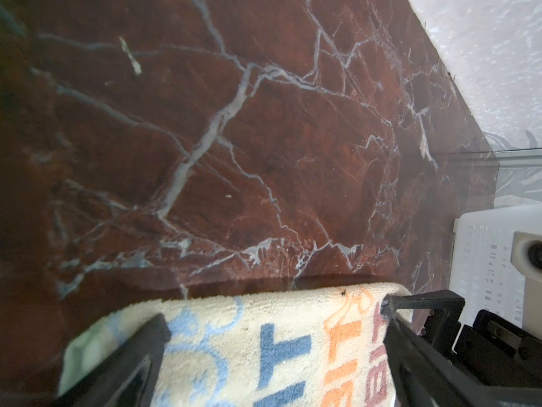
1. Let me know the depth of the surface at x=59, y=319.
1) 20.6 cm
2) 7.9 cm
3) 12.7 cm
2
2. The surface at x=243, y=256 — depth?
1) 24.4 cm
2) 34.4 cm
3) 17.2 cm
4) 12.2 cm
4
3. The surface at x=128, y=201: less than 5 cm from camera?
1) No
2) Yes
1
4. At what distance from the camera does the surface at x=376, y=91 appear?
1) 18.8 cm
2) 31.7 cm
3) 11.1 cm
1
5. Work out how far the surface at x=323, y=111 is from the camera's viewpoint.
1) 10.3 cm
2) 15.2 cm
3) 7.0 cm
2
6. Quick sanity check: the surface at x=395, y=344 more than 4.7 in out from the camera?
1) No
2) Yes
1
